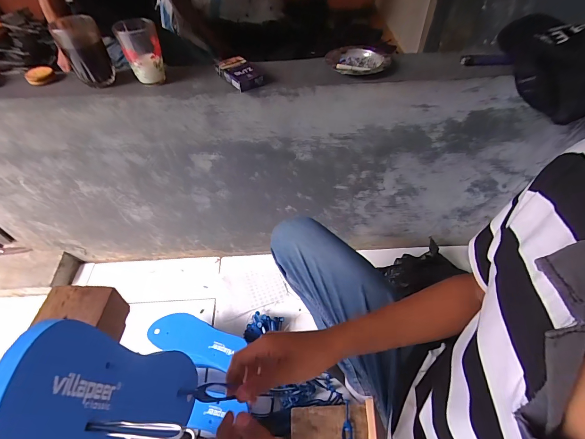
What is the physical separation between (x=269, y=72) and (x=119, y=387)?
529 millimetres

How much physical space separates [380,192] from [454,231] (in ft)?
0.928

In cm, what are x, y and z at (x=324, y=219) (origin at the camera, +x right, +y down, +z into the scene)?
(8.5, 0.1, 81.1)

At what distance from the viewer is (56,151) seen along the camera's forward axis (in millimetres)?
624

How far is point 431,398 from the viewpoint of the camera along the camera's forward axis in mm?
327

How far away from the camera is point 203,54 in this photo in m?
1.491

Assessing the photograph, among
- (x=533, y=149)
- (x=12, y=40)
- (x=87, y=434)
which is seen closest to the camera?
(x=87, y=434)

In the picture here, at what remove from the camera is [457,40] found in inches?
40.32

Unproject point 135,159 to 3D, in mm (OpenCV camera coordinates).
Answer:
(-336, -128, 649)

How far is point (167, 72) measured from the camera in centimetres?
56.8

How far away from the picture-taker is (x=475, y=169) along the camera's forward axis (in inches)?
27.22

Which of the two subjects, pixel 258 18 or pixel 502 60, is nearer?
pixel 502 60

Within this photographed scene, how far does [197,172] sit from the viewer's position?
68.1 cm

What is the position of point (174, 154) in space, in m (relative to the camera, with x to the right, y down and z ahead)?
(-0.249, -0.137, 0.638)

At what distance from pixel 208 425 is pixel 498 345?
0.576 metres

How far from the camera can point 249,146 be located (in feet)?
2.074

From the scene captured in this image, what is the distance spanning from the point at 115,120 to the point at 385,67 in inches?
19.99

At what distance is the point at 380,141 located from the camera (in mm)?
632

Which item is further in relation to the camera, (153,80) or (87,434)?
(153,80)

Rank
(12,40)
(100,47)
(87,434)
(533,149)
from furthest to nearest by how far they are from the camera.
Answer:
1. (12,40)
2. (533,149)
3. (100,47)
4. (87,434)

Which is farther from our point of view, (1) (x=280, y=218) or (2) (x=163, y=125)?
(1) (x=280, y=218)

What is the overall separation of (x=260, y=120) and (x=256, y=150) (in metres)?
0.071

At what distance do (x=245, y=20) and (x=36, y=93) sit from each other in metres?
1.459
